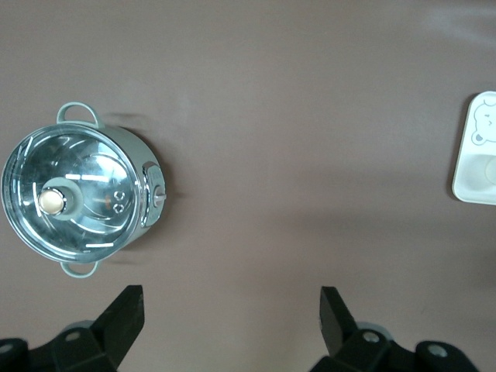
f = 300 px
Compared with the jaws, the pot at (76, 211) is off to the left.
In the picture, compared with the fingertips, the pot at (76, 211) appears higher.
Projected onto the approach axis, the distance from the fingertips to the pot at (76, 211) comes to 311 millimeters.
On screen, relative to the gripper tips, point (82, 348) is lower.
